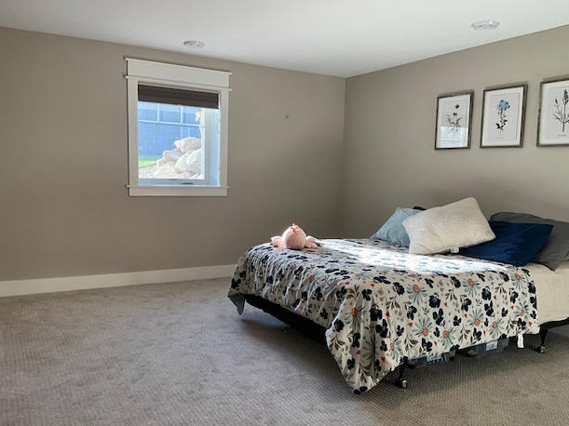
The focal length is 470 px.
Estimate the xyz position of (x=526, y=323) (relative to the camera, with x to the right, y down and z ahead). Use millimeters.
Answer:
(1499, 684, 2910)

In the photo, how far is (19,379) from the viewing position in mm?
2527

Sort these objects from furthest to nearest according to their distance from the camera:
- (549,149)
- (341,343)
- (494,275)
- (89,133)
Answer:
(89,133) → (549,149) → (494,275) → (341,343)

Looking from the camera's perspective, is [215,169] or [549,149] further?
[215,169]

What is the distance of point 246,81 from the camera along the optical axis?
497cm

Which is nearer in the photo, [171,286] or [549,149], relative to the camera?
[549,149]

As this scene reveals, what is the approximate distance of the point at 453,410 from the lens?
7.69 feet

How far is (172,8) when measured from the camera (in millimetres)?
3322

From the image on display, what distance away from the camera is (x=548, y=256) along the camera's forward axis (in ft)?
10.4

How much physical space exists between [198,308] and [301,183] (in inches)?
82.5

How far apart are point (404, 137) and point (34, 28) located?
11.5ft

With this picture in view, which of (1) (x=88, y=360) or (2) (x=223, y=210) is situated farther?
(2) (x=223, y=210)

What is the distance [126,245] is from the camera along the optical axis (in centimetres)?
453

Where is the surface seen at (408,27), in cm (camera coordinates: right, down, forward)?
(94, -142, 360)

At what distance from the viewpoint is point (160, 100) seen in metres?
4.58

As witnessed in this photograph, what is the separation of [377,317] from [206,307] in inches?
75.4

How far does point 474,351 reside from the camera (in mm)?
2765

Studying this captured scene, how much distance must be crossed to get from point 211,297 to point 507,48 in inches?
129

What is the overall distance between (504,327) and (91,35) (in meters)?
3.93

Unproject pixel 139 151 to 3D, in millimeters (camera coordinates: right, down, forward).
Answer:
(-1414, -602, 4568)

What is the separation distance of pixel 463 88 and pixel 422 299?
2.44 m

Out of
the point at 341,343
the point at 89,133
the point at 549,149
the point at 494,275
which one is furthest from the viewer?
the point at 89,133

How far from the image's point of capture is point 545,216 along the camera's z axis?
3.61m
